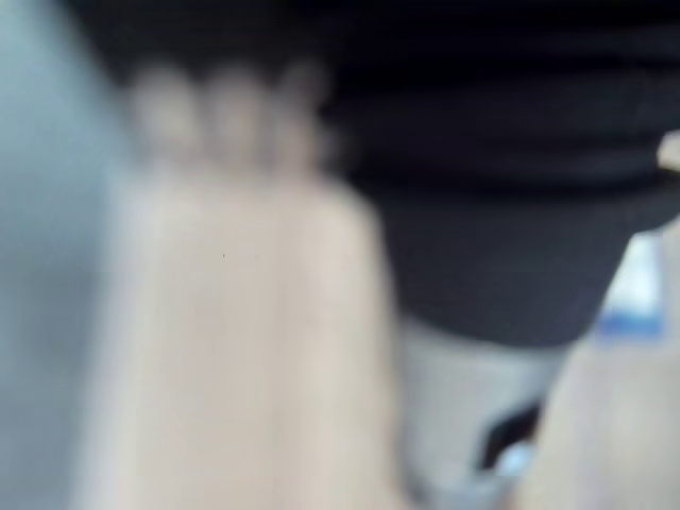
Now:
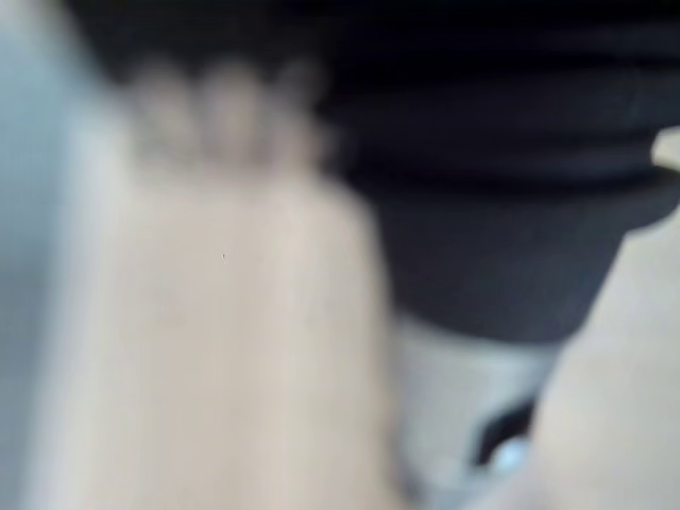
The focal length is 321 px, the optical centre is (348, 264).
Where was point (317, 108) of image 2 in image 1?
on the gripper
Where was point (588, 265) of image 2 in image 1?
on the gripper
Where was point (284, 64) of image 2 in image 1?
on the gripper
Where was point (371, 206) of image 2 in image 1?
on the gripper
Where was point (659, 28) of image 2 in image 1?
on the gripper
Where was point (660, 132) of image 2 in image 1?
on the gripper
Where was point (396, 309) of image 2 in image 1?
on the gripper
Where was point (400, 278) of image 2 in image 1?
on the gripper
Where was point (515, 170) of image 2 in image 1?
on the gripper
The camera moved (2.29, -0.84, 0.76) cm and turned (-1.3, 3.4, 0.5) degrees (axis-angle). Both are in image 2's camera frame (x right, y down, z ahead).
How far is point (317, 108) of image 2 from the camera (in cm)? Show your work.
In image 1: it moves with the camera, so can't triangulate
Depth by eye ≈ 9.4 cm
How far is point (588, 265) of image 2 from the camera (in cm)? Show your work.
In image 1: it moves with the camera, so can't triangulate
Depth by eye ≈ 6.9 cm
